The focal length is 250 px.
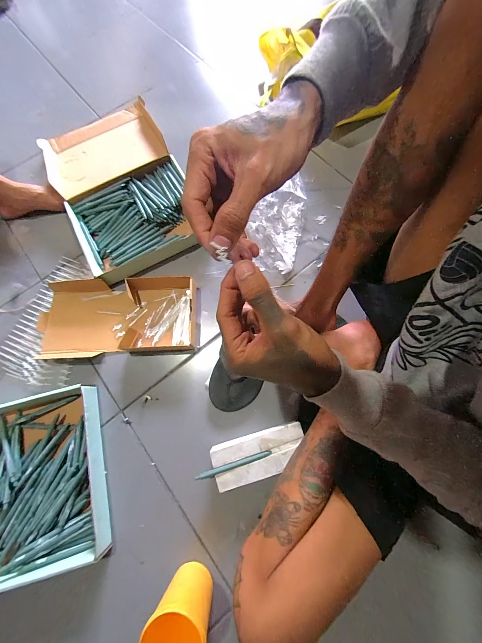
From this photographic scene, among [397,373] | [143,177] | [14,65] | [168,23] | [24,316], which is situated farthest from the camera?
[168,23]

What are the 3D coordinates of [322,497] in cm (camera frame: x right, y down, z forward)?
(12.3, 26.8, 37.7)

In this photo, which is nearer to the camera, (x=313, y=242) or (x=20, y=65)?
(x=313, y=242)

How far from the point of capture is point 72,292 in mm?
595

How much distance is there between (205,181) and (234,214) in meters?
0.039

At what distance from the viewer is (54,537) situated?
443mm

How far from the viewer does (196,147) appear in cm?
18.7

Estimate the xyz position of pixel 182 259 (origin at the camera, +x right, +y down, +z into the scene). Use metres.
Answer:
(-0.149, -0.159, 0.635)

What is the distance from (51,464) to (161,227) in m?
0.568

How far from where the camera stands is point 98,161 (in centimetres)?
71.9

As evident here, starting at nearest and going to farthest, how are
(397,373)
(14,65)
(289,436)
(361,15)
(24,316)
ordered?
(361,15) < (397,373) < (289,436) < (24,316) < (14,65)

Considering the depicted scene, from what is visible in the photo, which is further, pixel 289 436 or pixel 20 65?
pixel 20 65

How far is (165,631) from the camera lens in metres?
0.336

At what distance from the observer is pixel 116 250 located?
2.057 feet

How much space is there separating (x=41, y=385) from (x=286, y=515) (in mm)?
560

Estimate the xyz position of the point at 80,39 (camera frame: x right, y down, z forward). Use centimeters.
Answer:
(-72.0, -126.8, 111.3)

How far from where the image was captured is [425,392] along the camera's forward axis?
344mm

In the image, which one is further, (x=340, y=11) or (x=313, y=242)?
(x=313, y=242)

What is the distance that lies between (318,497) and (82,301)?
629 mm

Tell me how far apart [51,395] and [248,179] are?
22.47 inches

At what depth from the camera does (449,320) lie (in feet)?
0.930

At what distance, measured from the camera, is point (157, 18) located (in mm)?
1143

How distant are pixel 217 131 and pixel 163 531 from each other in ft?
2.031
